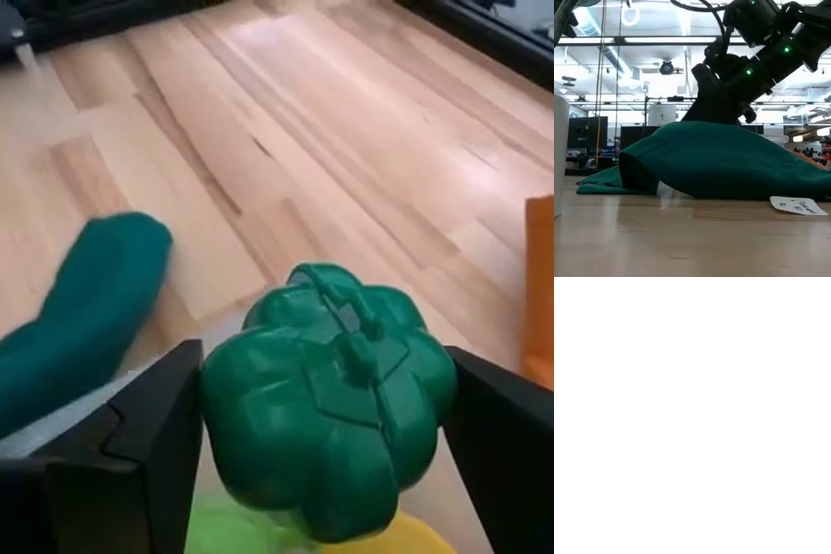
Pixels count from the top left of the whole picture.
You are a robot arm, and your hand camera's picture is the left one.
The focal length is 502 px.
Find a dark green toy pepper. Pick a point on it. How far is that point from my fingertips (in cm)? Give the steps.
Where the fingertips would meet: at (320, 368), depth ≈ 10.9 cm
Dark green toy pepper: at (323, 392), depth ≈ 8.2 cm
Forward = object depth − fingertip depth = 8.2 − 10.9 = -2.7 cm
Right of the fingertips ≈ -0.2 cm
Down from the fingertips ≈ 0.0 cm
Straight-line distance = √(forward² + right² + down²) = √((-2.7)² + (-0.2)² + 0.0²) = 2.7 cm
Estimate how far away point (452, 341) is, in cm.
22.8
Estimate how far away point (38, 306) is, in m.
0.249
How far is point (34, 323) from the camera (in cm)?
23.6
